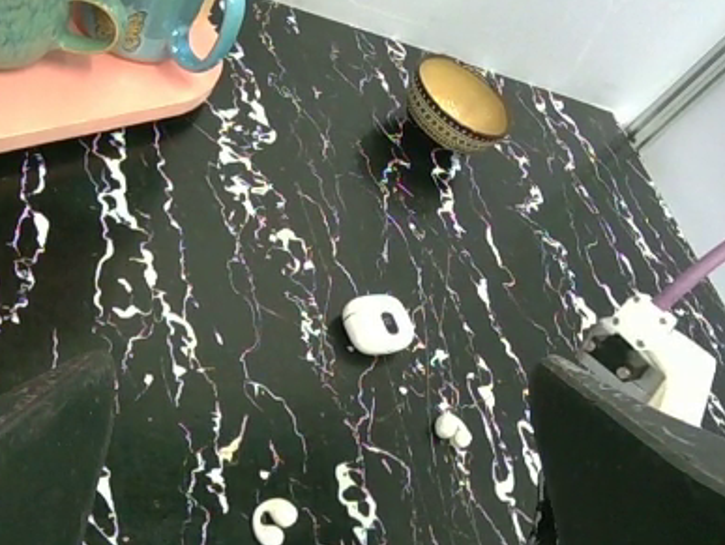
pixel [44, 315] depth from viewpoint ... 423 millimetres
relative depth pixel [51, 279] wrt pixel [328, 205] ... -173 millimetres
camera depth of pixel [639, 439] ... 100 millimetres
